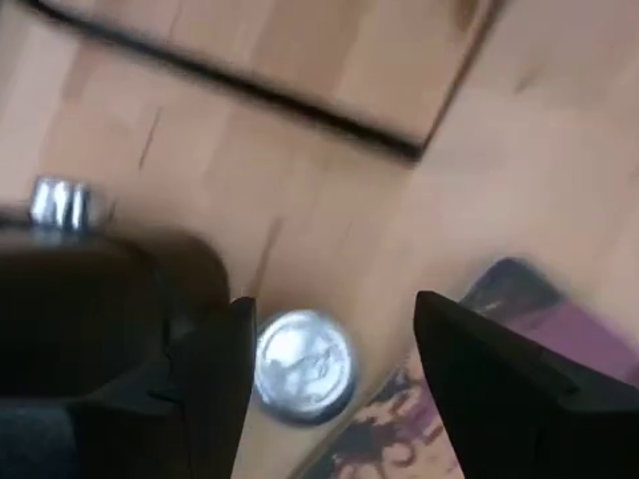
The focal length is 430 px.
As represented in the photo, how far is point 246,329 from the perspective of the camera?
0.318ft

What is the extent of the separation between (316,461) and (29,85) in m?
0.231

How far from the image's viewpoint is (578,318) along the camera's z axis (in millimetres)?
177

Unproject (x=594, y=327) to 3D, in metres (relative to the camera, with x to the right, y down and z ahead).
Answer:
(0.110, 0.035, 0.176)

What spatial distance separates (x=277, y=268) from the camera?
0.197m

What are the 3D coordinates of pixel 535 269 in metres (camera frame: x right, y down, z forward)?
(0.089, 0.012, 0.182)

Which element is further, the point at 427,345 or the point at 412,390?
the point at 412,390

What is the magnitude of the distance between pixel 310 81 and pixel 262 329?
115 millimetres

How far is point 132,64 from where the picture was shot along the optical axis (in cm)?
20.5

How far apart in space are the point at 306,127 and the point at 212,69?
5.3cm

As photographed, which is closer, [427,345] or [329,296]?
[427,345]

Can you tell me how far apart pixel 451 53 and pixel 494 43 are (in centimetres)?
1.8

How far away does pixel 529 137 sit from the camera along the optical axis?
186 millimetres

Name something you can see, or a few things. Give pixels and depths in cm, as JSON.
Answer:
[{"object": "small round metal-lidded tin", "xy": [305, 362], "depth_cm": 18.9}]

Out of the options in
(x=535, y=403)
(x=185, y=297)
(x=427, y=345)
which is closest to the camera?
(x=535, y=403)

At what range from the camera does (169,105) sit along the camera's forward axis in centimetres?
20.3

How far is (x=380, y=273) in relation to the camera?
192 millimetres

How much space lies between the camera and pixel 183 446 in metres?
0.060
